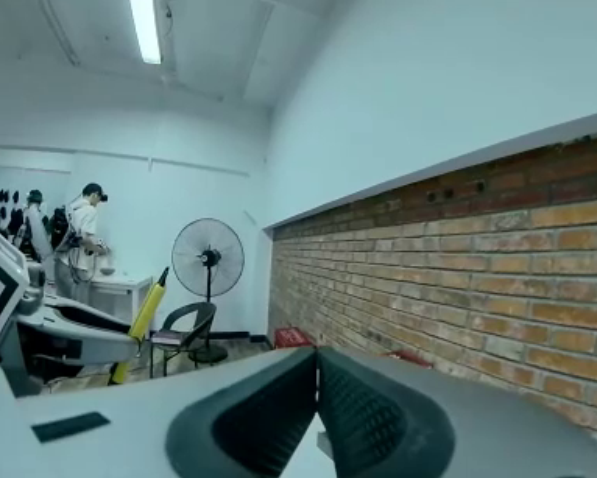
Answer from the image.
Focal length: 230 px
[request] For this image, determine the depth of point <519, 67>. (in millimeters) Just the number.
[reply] 319
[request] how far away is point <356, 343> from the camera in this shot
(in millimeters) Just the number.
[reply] 1089
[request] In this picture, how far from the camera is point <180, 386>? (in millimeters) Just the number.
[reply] 72
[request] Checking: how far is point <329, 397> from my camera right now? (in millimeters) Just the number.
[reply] 100
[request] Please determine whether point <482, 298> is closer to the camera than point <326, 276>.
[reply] yes
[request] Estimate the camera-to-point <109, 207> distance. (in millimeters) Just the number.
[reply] 2301
